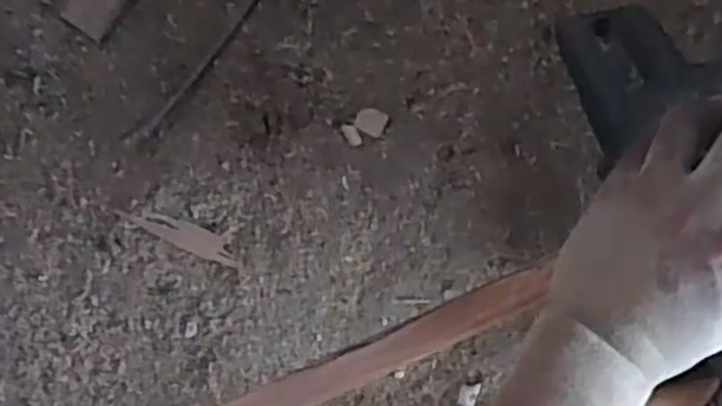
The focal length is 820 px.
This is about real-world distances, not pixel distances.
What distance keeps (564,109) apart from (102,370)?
0.361 metres

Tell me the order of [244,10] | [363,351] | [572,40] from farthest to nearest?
1. [244,10]
2. [572,40]
3. [363,351]

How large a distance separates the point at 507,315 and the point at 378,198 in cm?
14.5

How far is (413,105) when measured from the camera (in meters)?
0.558

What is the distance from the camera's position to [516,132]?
54.4 cm

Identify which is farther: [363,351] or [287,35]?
[287,35]

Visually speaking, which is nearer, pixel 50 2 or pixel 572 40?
pixel 572 40

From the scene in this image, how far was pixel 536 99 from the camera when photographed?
1.782 ft

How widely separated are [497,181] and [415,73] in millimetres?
90

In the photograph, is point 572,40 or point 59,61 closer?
point 572,40

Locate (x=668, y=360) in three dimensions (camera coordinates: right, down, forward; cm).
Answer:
(14.4, 7.4, 37.8)

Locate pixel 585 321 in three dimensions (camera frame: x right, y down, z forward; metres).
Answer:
(0.108, 0.057, 0.389)

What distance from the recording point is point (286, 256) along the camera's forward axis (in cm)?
56.5

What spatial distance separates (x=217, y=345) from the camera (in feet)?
1.852

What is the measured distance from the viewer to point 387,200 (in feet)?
1.827

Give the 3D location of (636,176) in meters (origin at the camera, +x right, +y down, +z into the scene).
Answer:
(0.130, -0.012, 0.391)

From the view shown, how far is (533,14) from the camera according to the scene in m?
0.546

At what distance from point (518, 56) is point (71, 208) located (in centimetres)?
32.6

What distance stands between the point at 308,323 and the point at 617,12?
0.279m

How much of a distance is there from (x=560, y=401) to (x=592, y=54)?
249 mm

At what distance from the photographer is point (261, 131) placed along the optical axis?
57.9cm

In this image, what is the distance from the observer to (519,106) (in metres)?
0.546

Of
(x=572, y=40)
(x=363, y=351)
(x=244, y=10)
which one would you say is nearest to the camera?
(x=363, y=351)
